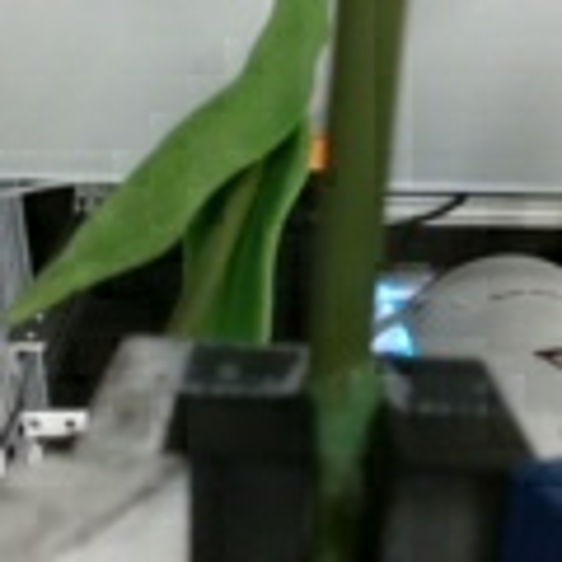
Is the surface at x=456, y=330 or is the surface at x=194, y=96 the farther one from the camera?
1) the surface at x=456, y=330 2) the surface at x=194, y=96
1)
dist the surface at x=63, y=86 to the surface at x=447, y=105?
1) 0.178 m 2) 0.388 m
1)
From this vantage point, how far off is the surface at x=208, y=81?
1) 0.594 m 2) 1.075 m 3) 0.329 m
3)
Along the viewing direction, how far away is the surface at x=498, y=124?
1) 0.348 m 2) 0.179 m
1)
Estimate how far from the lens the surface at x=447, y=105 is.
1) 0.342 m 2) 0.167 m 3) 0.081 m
1)
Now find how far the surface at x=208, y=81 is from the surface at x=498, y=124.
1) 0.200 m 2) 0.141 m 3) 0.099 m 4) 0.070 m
2)
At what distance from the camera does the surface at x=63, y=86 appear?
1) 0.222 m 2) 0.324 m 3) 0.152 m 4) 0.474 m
2)
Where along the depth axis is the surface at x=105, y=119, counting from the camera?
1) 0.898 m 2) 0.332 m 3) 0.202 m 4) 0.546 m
2)
